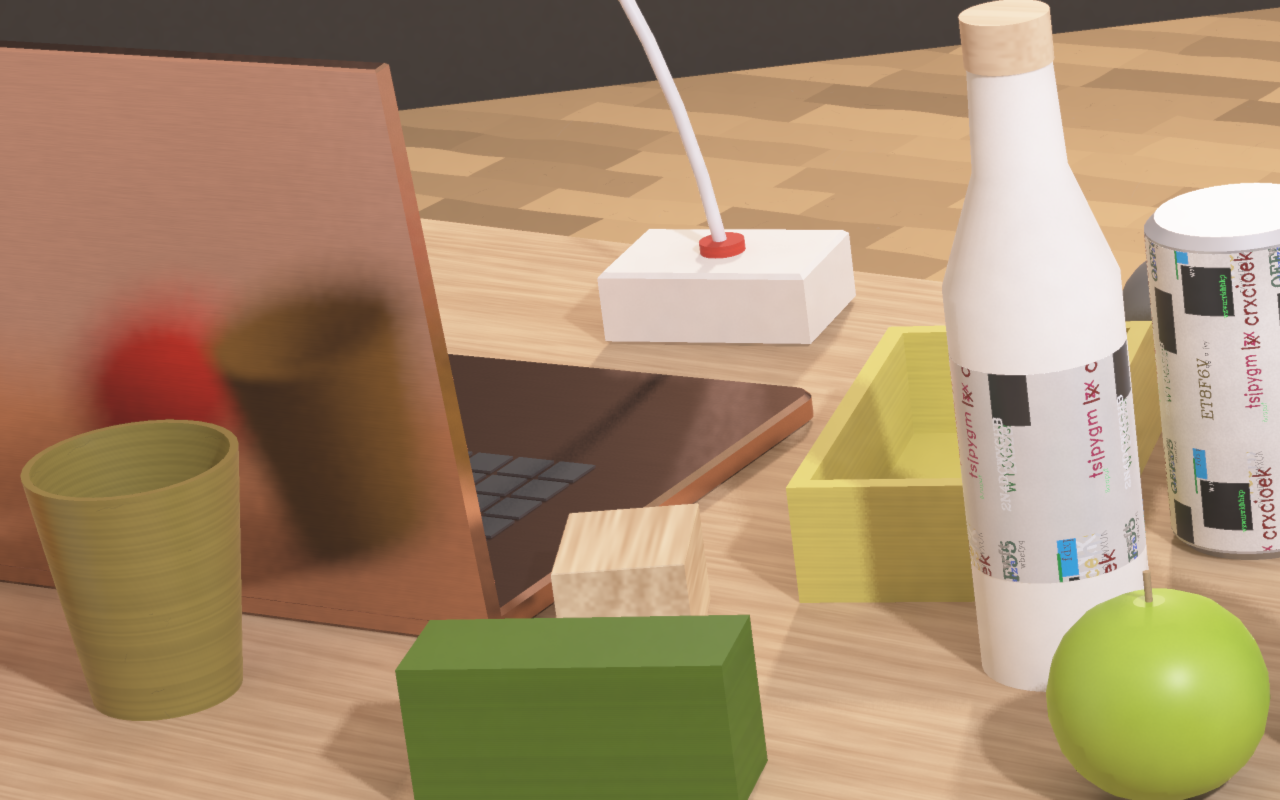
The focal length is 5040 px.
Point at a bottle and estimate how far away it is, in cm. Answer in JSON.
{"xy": [1036, 363], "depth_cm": 166.5}
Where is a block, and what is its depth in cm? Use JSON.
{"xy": [583, 709], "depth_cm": 164.5}
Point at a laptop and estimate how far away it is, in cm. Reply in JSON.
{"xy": [306, 341], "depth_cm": 178.3}
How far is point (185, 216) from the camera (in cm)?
178.6
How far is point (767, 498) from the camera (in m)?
1.91
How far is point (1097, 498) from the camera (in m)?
1.69
